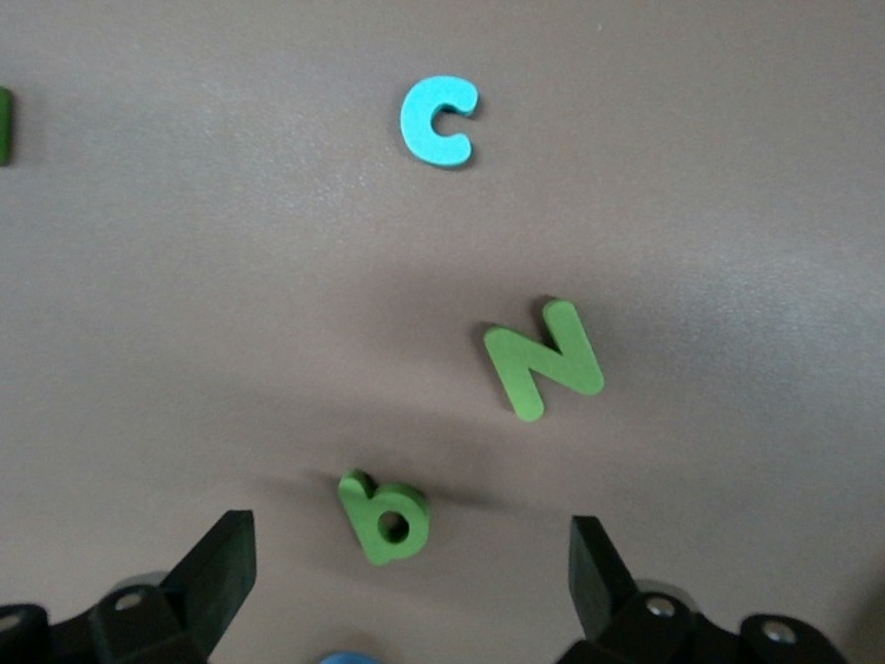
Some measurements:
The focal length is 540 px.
The blue c-shaped letter at <437, 93>: lateral and vertical shift needed to align the TCP?
Answer: Right: 0.8 cm; up: 13.3 cm
Looking at the image, how far left or right of the fingertips is the green letter at <517, 356>?
Answer: Right: 3.2 cm
In the wrist camera's image, what's the vertical gap between the green letter at <517, 356> and the gripper's pointing direction?
Answer: Up: 5.6 cm
